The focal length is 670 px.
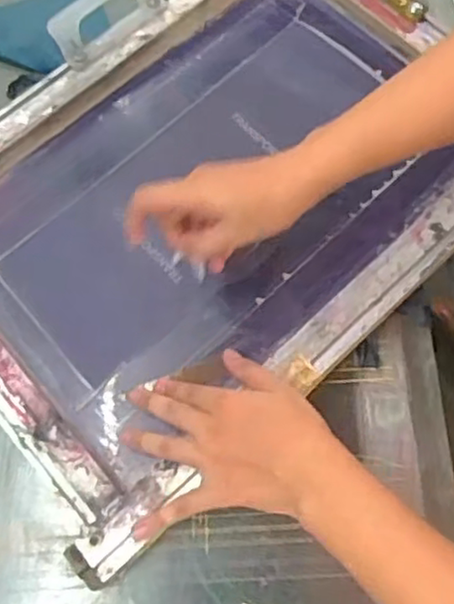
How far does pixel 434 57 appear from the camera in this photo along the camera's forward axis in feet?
1.310

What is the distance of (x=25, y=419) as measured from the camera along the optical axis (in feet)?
1.802

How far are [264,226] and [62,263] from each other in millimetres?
219

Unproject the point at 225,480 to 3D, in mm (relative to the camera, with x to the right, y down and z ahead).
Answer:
(0, 126, 488)

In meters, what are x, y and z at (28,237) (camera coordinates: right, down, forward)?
(-0.182, -0.061, 0.620)

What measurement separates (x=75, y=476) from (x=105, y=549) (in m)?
0.059

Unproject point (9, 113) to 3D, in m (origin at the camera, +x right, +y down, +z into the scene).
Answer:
(-0.209, -0.184, 0.641)

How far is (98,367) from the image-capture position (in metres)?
0.587

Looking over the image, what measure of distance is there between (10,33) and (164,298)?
345mm

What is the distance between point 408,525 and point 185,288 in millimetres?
287

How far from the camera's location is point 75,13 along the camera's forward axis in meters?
0.639

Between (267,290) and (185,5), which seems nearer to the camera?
(267,290)

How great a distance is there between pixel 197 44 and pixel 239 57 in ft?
0.147

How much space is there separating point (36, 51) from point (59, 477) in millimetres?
439

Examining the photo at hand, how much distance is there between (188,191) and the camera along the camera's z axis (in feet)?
1.613

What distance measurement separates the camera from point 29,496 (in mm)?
559

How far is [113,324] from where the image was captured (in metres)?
0.599

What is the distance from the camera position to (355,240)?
1.991 feet

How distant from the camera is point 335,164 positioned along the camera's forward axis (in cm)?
45.1
